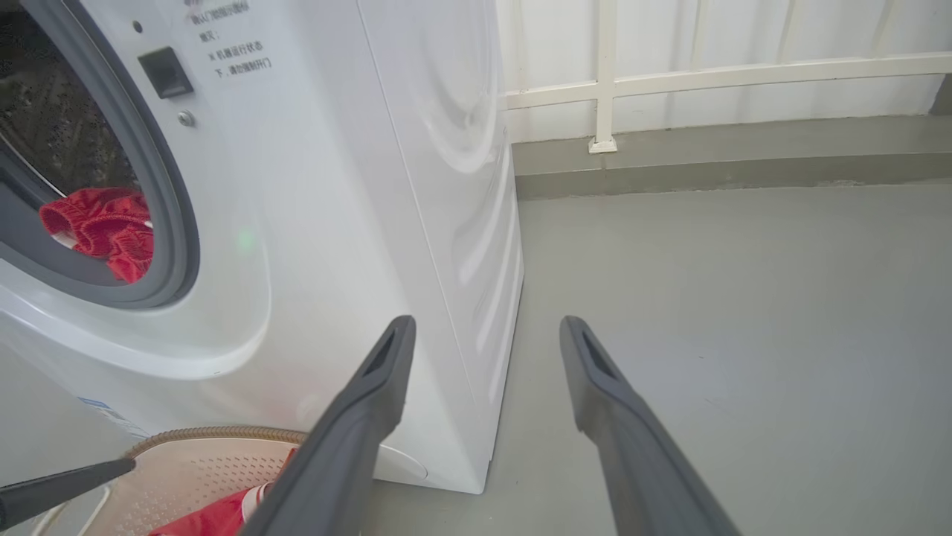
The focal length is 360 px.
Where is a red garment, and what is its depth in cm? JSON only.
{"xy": [105, 226], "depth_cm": 32.3}
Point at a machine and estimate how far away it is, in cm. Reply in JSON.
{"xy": [334, 223], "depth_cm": 18.1}
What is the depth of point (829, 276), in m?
0.549
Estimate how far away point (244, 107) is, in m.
0.152
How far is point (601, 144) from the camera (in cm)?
84.2
